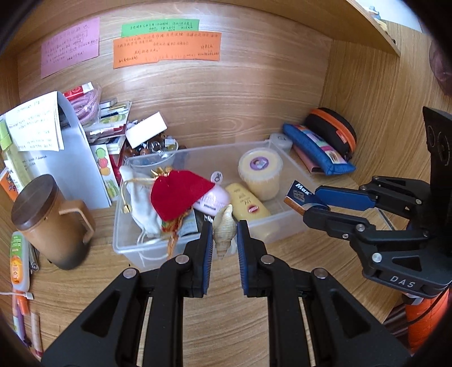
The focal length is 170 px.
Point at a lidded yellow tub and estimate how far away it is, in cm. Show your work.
Pixel: (260, 172)
Edge pixels: (237, 170), (280, 176)
Size in the image = sqrt((280 - 237)^2 + (176 - 170)^2) = 43 px
True size: about 6.3 cm
Distance from the camera = focal length * true size / size in the image = 170 * 6.3 / 43 = 24.9 cm
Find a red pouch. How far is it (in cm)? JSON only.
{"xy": [176, 194], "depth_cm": 20.6}
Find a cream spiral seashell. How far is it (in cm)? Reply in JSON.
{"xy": [224, 229], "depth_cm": 11.8}
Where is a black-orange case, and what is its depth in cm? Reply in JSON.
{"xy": [333, 130], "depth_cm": 34.0}
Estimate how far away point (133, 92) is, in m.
0.269
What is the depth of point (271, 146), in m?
0.306
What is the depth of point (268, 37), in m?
0.272
